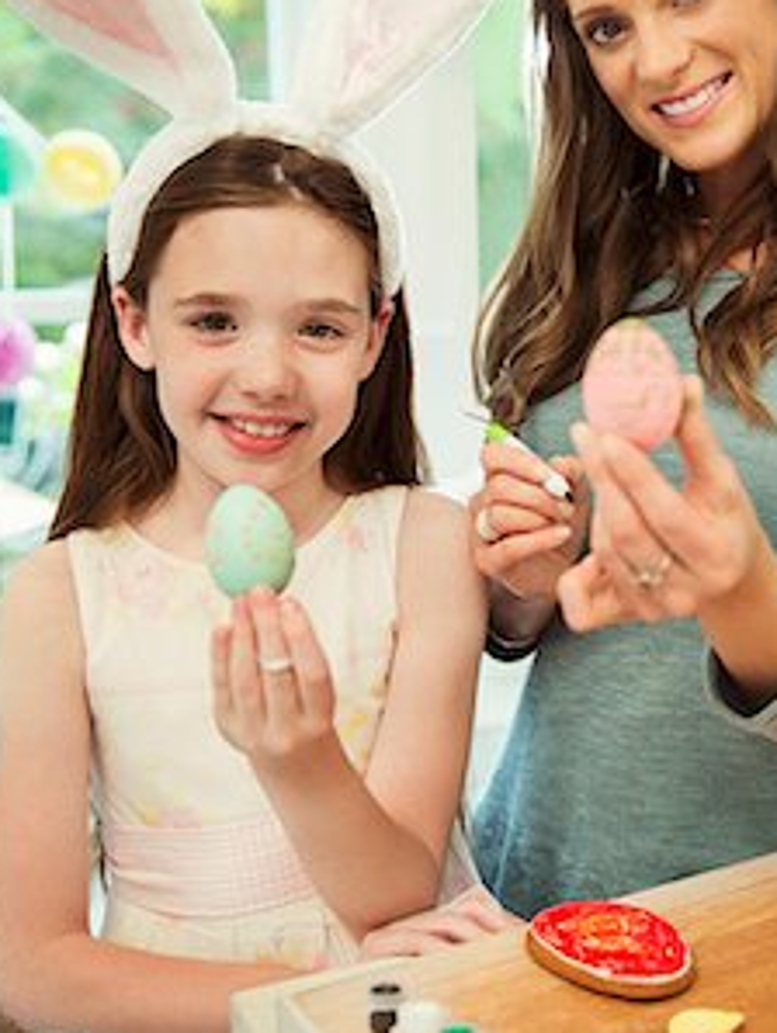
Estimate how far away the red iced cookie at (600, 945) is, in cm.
79.9
